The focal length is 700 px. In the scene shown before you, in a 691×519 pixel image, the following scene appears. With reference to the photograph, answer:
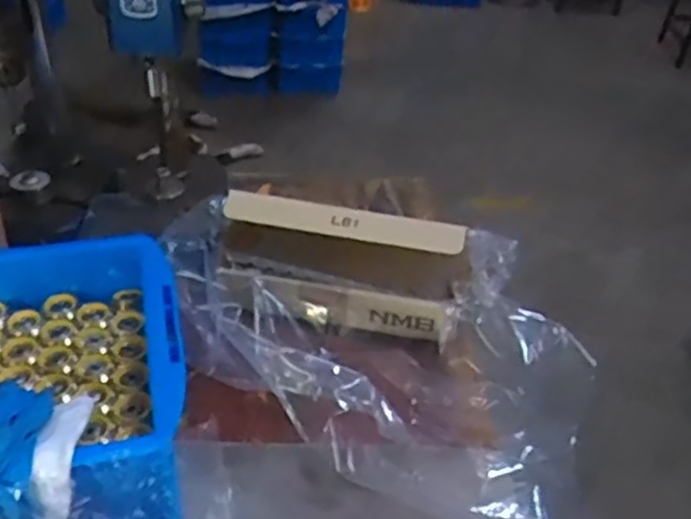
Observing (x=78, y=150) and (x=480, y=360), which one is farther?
(x=78, y=150)

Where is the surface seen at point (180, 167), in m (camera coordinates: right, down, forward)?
(-0.203, -0.113, 0.858)

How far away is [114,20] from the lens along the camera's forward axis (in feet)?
2.077

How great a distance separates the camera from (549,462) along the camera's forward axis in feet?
1.973

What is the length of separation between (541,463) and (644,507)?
33.72 inches

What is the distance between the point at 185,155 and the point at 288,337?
330 mm

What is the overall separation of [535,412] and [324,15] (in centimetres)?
181.1

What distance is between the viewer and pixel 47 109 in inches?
31.17

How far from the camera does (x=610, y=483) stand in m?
1.298

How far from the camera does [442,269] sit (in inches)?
25.97

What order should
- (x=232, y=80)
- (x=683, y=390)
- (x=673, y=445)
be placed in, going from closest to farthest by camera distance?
(x=673, y=445), (x=683, y=390), (x=232, y=80)

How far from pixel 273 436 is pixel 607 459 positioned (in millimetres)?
902

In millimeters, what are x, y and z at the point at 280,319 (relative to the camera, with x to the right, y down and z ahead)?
(-60, 55, 645)

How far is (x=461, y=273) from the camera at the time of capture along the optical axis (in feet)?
2.155

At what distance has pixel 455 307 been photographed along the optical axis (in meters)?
0.643

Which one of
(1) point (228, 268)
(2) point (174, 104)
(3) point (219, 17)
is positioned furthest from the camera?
(3) point (219, 17)

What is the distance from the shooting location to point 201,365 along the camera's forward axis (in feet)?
2.086

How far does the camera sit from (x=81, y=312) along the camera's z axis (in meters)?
0.598

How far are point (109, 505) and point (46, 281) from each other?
0.256 metres

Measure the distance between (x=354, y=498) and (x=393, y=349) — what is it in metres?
0.159

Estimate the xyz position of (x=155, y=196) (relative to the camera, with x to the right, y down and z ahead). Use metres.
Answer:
(-0.209, -0.070, 0.769)

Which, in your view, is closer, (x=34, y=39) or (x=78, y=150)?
(x=34, y=39)

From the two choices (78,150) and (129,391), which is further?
(78,150)
